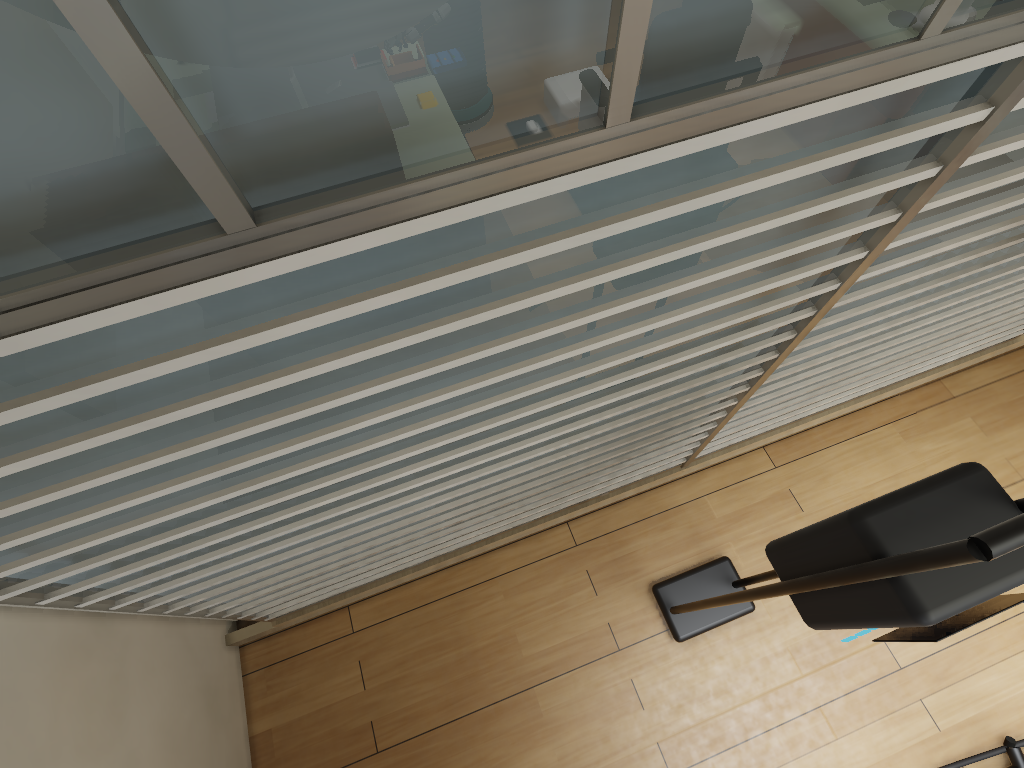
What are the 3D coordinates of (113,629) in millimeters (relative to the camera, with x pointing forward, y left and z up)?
(1796, 1400, -862)

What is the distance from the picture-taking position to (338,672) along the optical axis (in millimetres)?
2462

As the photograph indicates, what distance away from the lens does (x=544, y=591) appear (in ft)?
8.511

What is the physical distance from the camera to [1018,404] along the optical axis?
296.1 centimetres

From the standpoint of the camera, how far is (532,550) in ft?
8.810

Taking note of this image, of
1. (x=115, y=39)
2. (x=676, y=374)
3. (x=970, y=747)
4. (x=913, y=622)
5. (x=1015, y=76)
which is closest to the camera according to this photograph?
(x=115, y=39)

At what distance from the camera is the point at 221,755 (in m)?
2.131

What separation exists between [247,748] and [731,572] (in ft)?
7.919

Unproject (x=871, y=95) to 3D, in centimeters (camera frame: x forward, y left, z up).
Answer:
(68.9, -48.5, 38.9)

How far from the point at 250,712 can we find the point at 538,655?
1376 mm

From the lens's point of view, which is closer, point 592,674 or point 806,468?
point 592,674

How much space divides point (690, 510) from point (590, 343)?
6.705 ft

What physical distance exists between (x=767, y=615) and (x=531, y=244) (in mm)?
2551

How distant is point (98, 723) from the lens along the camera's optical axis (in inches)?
63.49

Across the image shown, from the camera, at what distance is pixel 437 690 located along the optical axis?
7.925ft

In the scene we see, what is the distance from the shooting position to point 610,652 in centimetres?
246.3

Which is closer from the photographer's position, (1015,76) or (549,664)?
(1015,76)

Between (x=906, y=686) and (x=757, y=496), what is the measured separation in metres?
1.015

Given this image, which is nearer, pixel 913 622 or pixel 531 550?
pixel 913 622

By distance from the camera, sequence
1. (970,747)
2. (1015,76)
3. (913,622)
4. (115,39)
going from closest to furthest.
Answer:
1. (115,39)
2. (1015,76)
3. (913,622)
4. (970,747)

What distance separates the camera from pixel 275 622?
226.7 cm

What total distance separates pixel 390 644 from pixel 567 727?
0.914m

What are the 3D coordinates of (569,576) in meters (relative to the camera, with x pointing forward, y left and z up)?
(2.622, -0.295, -0.987)
